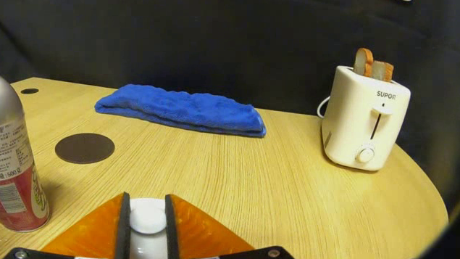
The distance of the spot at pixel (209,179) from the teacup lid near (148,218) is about 18.4 centimetres.
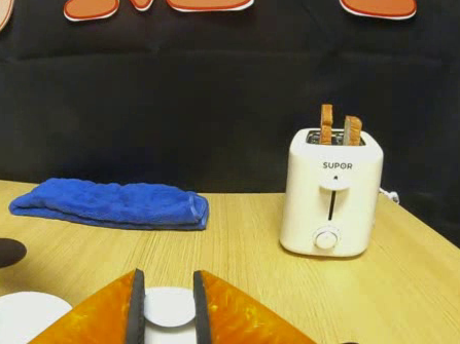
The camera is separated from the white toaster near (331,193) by 37.8 centimetres.
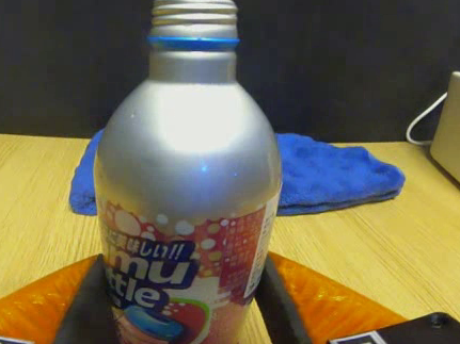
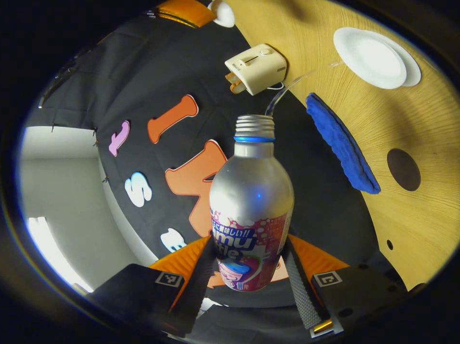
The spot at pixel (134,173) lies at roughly 81.4 centimetres from the camera.
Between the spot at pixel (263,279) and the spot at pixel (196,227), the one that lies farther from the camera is the spot at pixel (196,227).
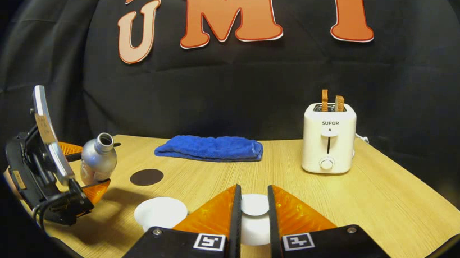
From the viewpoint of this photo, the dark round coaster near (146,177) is 43.6 centimetres away.
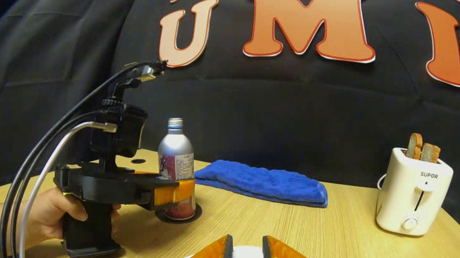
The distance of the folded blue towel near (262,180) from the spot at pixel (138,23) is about 101.2 centimetres.
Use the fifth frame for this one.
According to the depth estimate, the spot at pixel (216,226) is 9.7 centimetres from the camera.
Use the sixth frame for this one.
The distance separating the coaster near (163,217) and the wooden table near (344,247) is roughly 33.3 centimetres.
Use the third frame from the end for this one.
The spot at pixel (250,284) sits 10.5 centimetres from the camera.
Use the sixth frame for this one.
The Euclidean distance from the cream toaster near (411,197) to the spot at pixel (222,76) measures 60.8 centimetres.
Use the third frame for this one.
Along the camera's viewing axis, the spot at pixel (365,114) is 48.3 centimetres out.
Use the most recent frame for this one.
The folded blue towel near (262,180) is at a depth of 49.5 centimetres.
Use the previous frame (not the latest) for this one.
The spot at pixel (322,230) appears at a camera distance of 7.2 centimetres.
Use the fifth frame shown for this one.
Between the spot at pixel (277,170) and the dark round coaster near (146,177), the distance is 34.7 centimetres.
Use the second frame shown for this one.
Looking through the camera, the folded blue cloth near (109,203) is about 54.2 centimetres away.
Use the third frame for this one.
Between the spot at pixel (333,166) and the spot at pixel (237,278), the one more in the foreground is the spot at pixel (237,278).
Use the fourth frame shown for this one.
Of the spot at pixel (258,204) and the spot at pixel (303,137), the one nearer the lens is the spot at pixel (258,204).
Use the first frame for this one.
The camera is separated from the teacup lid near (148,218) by 12.5 centimetres.
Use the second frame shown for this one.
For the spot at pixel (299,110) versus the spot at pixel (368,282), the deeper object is the spot at pixel (299,110).
